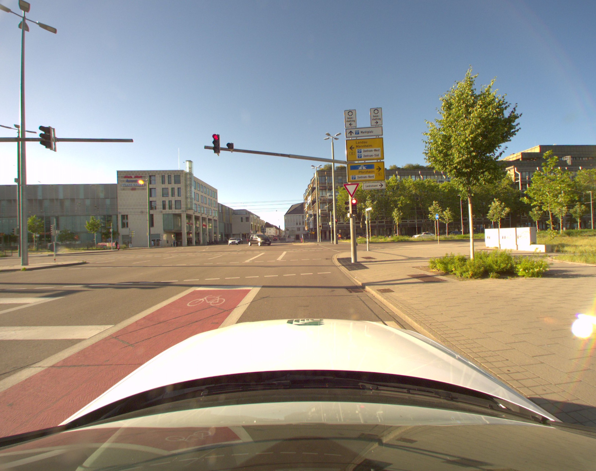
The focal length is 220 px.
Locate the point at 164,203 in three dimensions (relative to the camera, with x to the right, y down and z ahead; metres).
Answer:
(-37.86, -8.44, 61.52)

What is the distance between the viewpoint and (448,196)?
56.3 meters

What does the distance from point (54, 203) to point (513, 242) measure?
91763mm

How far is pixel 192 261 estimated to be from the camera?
47.0ft

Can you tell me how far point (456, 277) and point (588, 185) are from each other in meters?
90.6

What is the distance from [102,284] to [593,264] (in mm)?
16144

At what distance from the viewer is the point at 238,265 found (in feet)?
37.7

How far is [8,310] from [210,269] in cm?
591

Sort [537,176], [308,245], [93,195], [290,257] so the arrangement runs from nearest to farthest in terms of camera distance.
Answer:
[290,257] < [537,176] < [308,245] < [93,195]

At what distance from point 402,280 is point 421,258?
18.2ft

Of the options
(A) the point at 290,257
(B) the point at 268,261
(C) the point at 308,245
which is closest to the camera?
(B) the point at 268,261

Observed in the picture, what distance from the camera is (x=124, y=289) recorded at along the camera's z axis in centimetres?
657

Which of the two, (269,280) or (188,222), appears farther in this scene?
(188,222)

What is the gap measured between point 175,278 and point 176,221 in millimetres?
64184

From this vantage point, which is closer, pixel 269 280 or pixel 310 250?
pixel 269 280

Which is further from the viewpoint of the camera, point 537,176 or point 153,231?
point 153,231

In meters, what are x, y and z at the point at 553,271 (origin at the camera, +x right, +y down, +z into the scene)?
(7.39, 1.09, 6.54)

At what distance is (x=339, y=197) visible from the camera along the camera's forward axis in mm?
66153

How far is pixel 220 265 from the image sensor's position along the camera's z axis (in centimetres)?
1160

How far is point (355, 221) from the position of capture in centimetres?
6694

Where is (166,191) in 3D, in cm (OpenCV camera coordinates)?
(-3728, -1165, 6141)

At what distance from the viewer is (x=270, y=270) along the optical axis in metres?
9.75

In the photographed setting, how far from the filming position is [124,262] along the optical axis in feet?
47.7
